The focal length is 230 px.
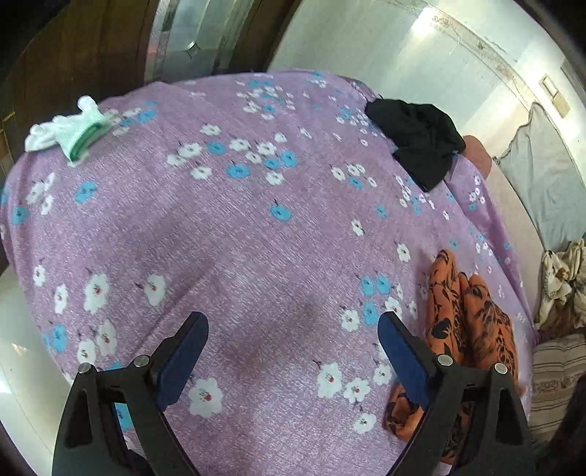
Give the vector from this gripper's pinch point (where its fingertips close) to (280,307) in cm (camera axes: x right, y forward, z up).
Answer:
(-0.8, 3.0, -0.6)

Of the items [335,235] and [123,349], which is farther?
[335,235]

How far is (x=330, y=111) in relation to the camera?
0.428 metres

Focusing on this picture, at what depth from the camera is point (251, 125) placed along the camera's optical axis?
0.907 ft

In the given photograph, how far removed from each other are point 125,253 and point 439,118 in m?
0.770

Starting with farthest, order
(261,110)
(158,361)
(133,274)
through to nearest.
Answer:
(261,110)
(133,274)
(158,361)

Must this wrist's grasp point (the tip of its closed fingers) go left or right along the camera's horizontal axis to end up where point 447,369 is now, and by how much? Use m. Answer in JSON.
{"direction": "right", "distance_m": 0.056}

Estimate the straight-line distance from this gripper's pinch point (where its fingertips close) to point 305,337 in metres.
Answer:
0.039

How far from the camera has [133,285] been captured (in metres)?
0.124

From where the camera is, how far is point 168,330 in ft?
0.397

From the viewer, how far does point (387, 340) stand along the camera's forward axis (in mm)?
95

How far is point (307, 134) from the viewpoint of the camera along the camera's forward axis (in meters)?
0.323

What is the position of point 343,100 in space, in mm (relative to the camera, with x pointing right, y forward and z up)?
(139, 492, 401)

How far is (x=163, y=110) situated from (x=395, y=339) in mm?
350

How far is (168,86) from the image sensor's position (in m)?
0.268

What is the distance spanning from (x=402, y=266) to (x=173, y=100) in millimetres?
395

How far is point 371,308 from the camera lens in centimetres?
19.5

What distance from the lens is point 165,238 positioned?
150mm

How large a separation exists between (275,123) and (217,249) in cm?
24.0

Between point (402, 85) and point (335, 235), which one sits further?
point (402, 85)

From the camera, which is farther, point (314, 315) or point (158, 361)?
point (314, 315)

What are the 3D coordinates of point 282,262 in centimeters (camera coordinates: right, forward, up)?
(-0.7, 18.2, -0.9)

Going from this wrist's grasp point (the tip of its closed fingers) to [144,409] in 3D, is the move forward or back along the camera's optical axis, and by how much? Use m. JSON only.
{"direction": "back", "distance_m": 0.089}

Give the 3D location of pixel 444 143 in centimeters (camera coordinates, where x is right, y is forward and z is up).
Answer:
(43.1, 47.3, 30.2)

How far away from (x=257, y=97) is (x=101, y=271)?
375 millimetres

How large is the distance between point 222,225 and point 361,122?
0.456m

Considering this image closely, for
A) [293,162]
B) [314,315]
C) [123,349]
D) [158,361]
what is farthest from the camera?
[293,162]
